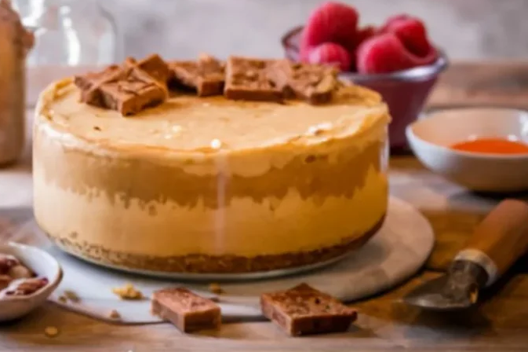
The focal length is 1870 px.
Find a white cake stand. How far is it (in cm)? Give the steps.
Location: (249, 287)
Endpoints: (56, 297), (431, 249)
Span in pixels = √((431 − 56)² + (297 − 249)²) = 378 px
Real span ≈ 22.1 cm
Distance from the camera = focal length × real span ÷ span in pixels = 1870 × 22.1 ÷ 378 = 109.3 cm
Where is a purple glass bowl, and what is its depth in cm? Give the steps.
Location: (388, 87)
Endpoints: (282, 42), (424, 104)
Span in pixels = √((424 − 282)² + (104 − 42)²) = 155 px
Real span ≈ 10.7 cm
Distance from the camera = focal length × real span ÷ span in pixels = 1870 × 10.7 ÷ 155 = 129.1 cm
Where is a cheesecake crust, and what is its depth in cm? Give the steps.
Location: (215, 261)
Endpoints: (51, 240), (379, 229)
Span in pixels = √((379 − 51)² + (240 − 229)²) = 328 px
Real span ≈ 18.9 cm
Distance from the camera = focal length × real span ÷ span in pixels = 1870 × 18.9 ÷ 328 = 107.8 cm
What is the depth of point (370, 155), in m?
1.099
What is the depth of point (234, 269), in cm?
107.1
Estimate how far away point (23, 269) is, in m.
1.066
